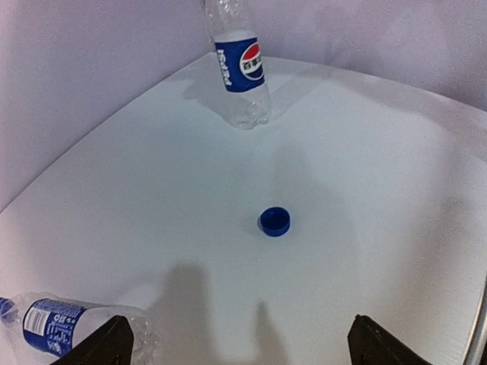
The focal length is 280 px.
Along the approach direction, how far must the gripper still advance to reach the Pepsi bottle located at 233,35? ~29.6 centimeters
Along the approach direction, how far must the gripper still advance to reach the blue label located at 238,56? ~30.4 centimeters
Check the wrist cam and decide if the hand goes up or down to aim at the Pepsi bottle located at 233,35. Up
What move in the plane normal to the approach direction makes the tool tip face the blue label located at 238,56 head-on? 0.3 centimeters to the left; 10.5 centimeters up
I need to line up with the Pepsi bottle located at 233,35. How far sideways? 0.9 centimeters to the left
